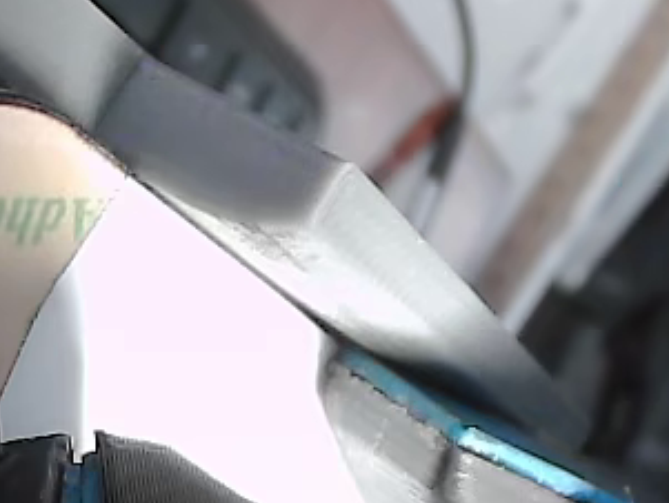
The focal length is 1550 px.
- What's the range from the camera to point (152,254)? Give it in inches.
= 5.0
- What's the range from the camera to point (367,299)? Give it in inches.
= 5.2
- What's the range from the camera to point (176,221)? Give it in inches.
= 5.0
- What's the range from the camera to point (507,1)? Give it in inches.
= 66.5
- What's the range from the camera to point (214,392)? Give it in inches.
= 5.7
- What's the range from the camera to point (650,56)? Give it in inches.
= 65.7
